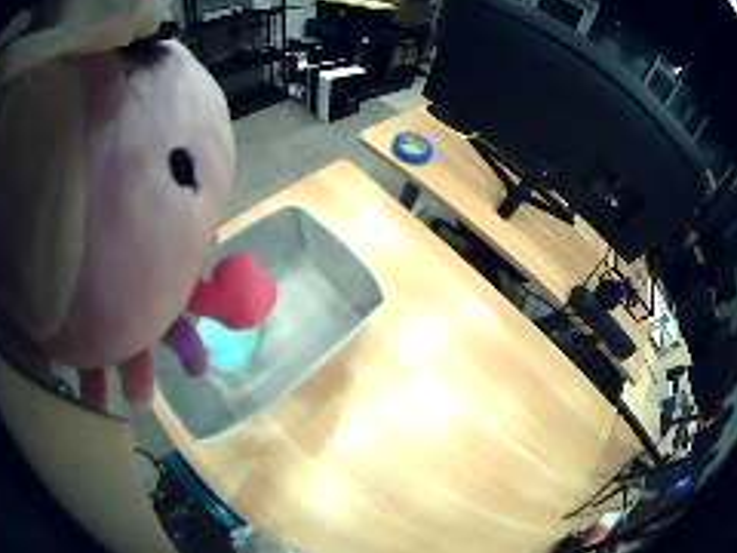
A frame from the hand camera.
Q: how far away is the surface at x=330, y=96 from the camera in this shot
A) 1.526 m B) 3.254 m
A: A) 1.526 m
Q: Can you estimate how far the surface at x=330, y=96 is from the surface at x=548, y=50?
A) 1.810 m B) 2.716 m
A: A) 1.810 m
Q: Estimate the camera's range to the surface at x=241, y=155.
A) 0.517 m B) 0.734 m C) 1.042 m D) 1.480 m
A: D) 1.480 m
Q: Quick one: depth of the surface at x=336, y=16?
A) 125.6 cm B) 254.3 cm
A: A) 125.6 cm
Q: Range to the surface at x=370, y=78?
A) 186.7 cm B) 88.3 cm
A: A) 186.7 cm
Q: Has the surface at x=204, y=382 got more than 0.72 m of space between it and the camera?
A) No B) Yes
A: A) No
